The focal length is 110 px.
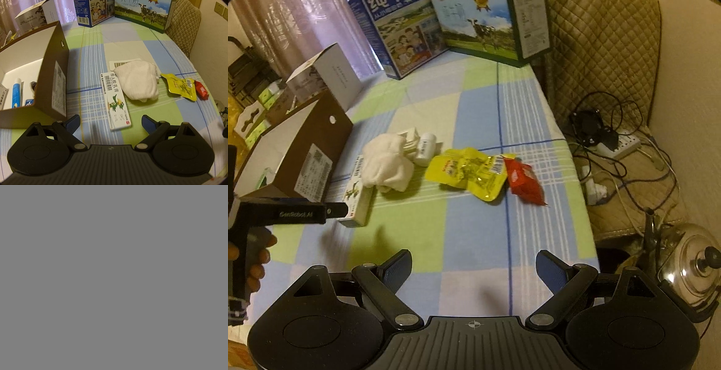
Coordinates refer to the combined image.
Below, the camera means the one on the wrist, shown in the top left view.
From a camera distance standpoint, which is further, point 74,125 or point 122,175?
point 74,125

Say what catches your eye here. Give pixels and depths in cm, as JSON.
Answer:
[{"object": "bundled white knitted sock", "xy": [136, 81], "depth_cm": 19.2}]

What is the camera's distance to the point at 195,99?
0.705ft

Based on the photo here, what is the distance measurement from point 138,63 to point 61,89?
0.549 feet

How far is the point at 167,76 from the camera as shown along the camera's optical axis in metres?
0.250

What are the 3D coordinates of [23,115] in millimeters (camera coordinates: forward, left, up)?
(114, 132, -38)

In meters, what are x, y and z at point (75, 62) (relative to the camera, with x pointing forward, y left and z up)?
(0.295, 0.106, 0.083)

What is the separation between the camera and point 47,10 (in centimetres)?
25.1

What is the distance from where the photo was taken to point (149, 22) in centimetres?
38.9

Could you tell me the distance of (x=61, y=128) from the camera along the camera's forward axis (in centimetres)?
8.0

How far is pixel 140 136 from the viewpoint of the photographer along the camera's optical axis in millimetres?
190

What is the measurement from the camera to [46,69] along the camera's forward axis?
0.477 ft

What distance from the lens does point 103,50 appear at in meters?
0.321

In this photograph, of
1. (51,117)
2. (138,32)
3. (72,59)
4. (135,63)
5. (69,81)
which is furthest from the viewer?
(138,32)

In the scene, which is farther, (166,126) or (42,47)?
(42,47)

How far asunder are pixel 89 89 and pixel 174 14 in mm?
667

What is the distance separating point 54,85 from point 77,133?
4.05 inches

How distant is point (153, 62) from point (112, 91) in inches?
6.77
